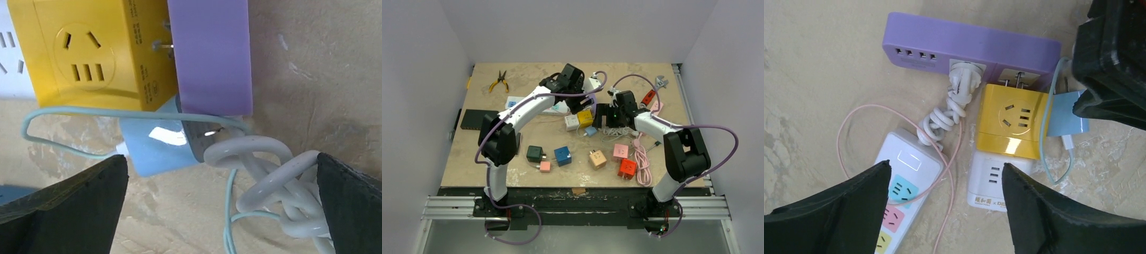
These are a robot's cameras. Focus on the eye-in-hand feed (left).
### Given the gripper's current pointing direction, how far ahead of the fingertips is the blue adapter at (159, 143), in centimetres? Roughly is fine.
about 3 centimetres

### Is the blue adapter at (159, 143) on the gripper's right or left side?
left

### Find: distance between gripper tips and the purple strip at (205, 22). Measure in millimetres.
about 64 millimetres

